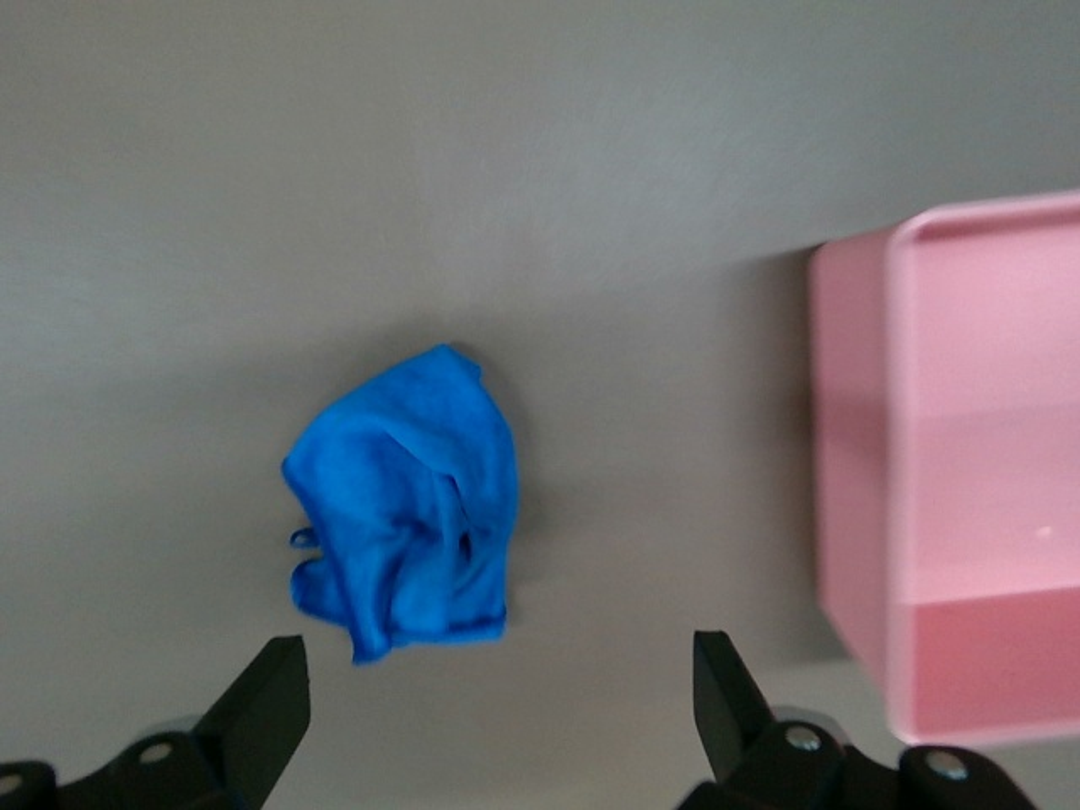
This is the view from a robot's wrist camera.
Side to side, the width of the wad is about 10.8cm.
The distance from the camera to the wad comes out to 33.3cm.
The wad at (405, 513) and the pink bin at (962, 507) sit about 31.3cm from each other.
